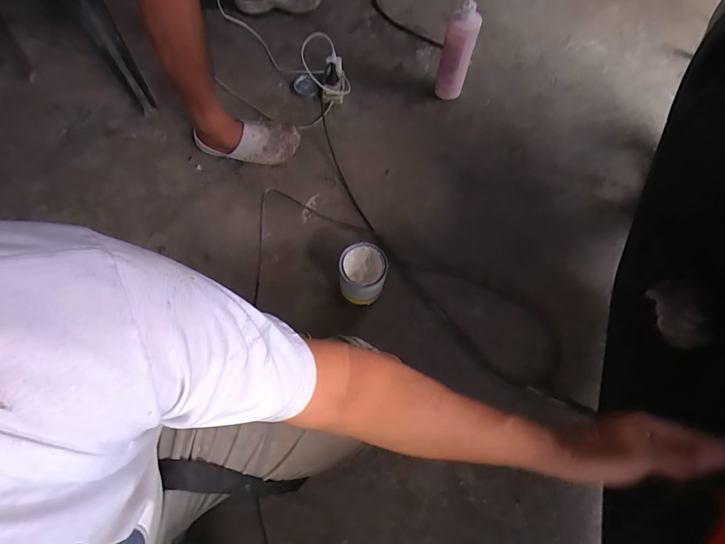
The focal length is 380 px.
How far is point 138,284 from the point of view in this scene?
0.192m

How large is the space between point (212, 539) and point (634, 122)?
1.420m

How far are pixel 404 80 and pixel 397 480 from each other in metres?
1.008

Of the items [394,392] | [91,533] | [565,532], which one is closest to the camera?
[91,533]

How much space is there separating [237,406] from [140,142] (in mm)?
1004

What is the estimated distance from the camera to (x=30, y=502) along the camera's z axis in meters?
0.185

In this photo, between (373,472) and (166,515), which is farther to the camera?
(373,472)

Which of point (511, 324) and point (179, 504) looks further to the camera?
point (511, 324)

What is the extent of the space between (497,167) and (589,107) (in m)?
0.385

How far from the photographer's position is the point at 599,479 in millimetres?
358

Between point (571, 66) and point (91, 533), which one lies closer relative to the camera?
point (91, 533)

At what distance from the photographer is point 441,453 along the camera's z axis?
1.277 ft

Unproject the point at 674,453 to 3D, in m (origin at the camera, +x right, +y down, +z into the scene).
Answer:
(0.274, 0.159, 0.336)

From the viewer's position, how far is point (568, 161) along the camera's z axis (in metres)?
1.084

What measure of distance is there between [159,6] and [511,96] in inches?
36.54

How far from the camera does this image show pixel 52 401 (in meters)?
0.163

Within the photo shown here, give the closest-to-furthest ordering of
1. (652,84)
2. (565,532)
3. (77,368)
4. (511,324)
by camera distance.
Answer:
(77,368), (565,532), (511,324), (652,84)

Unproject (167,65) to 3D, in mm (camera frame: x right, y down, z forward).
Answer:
(-400, -423, 786)

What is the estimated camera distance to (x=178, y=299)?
0.211 meters

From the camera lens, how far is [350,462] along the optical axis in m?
0.741

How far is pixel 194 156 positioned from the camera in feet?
3.303

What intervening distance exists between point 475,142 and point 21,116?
122.3 cm

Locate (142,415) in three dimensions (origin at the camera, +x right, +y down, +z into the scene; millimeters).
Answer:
(-115, 75, 201)
